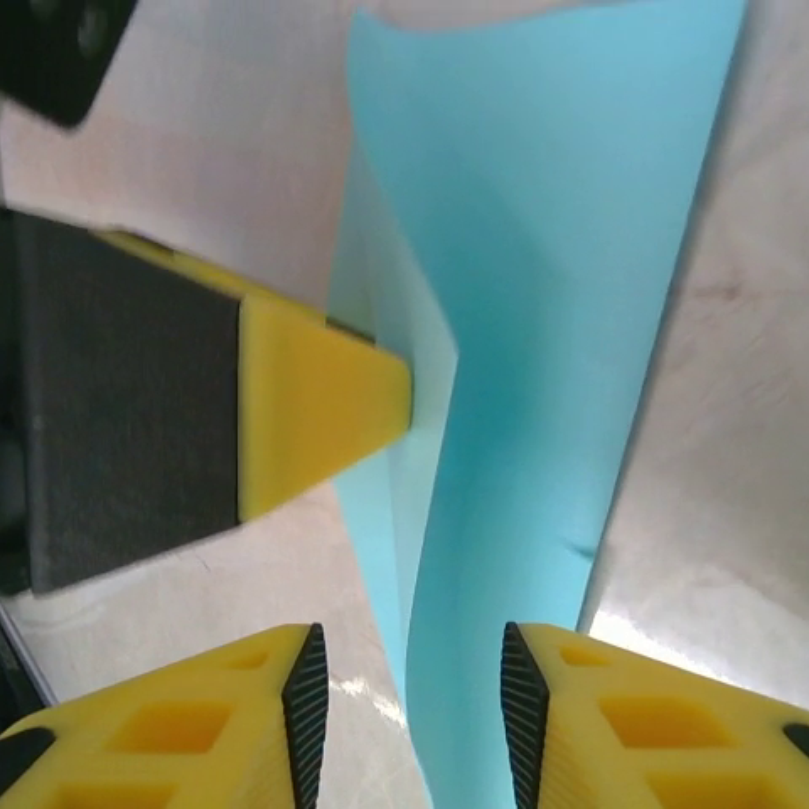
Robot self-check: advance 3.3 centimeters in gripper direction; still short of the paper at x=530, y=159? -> Yes.
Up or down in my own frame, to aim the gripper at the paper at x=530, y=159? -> Up.
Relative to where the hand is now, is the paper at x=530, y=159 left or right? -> Right.
